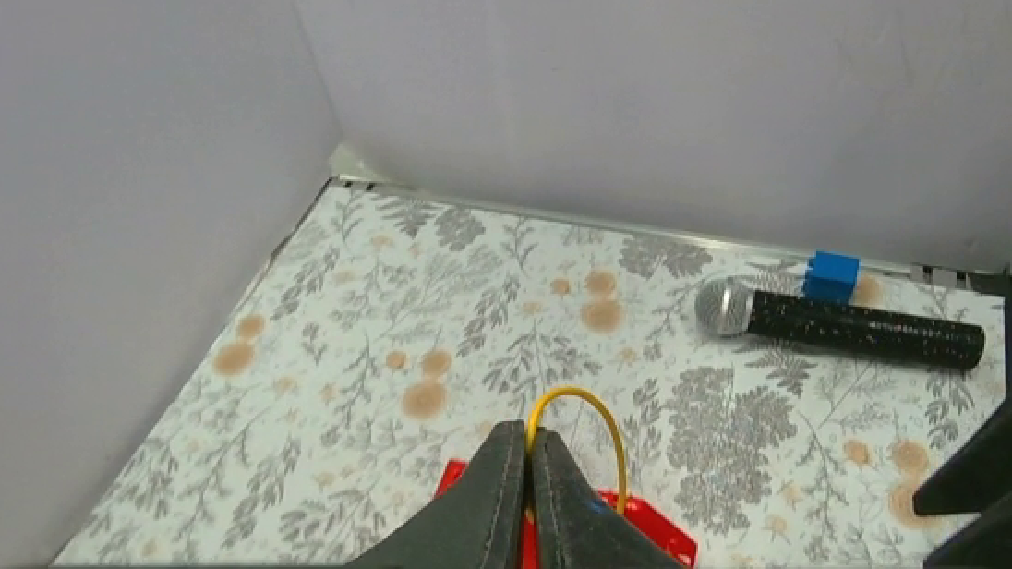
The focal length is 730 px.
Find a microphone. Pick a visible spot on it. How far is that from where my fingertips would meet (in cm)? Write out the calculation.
Where the fingertips would meet: at (529, 445), depth: about 14.9 cm
Microphone: at (732, 309), depth: about 62.3 cm
Forward = object depth - fingertip depth = 62.3 - 14.9 = 47.4 cm
Right of the fingertips: about 17.0 cm
Down from the fingertips: about -5.9 cm
Total distance = sqrt(forward^2 + right^2 + down^2) = sqrt(47.4^2 + 17.0^2 + (-5.9)^2) = 50.7 cm
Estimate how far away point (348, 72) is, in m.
0.79
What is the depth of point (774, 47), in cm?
59.1
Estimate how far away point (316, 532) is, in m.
0.57
